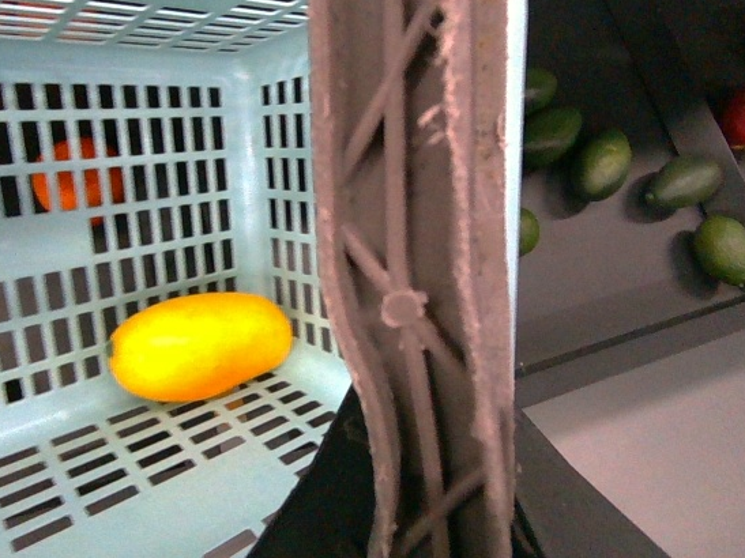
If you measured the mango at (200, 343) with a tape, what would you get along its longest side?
0.103 m, roughly.
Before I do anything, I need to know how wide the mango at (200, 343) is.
Approximately 0.058 m.
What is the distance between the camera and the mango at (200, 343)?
It's roughly 0.295 m from the lens.
